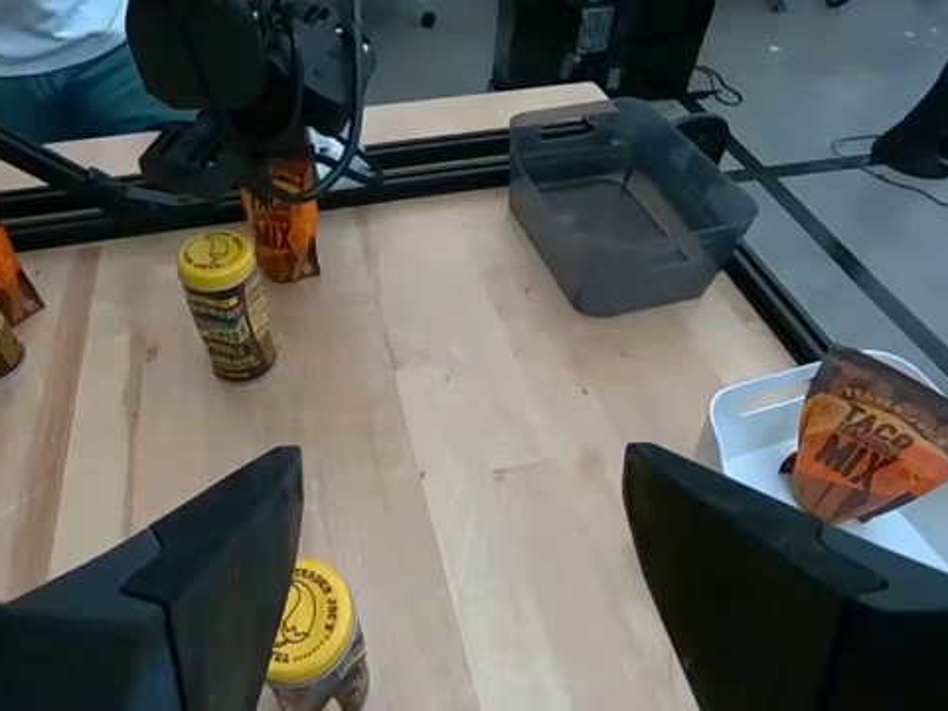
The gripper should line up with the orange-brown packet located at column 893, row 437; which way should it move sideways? right
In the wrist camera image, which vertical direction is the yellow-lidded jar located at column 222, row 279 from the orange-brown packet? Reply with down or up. up
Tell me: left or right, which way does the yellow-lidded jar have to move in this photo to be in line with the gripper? right
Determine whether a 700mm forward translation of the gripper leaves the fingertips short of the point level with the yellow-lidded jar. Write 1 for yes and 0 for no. 0
